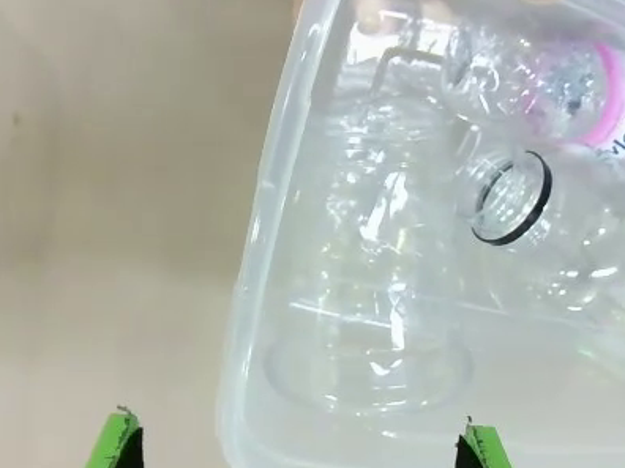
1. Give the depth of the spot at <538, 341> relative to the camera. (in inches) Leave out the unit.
15.0
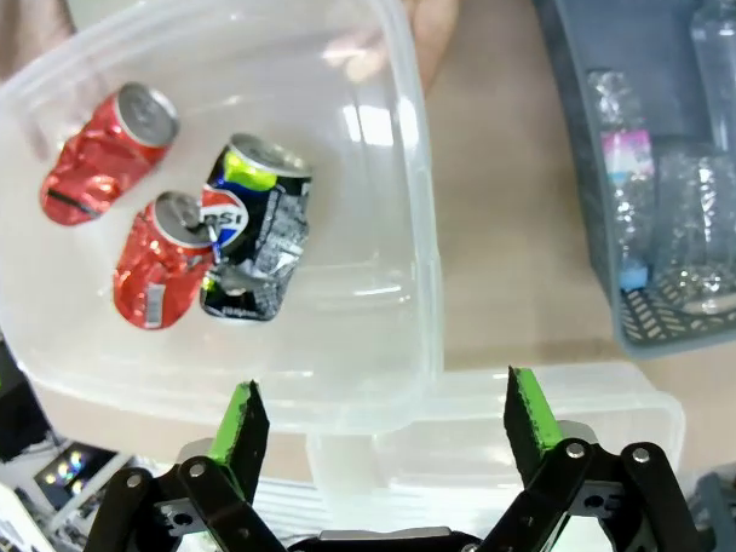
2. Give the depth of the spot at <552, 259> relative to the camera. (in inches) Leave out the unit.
14.1
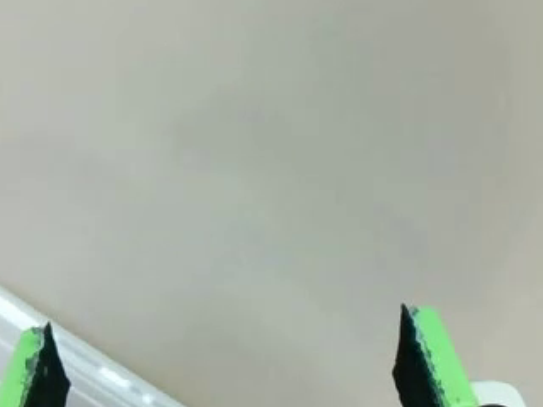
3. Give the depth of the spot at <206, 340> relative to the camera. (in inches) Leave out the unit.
12.6
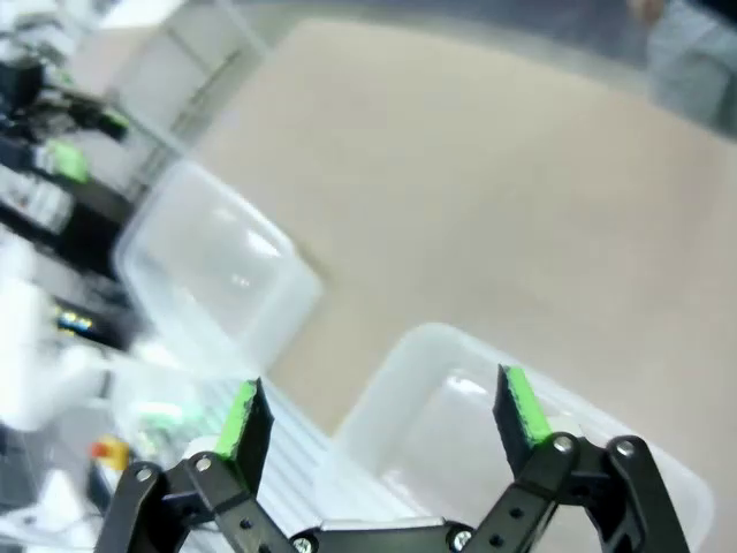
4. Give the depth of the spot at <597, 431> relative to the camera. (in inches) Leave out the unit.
14.1
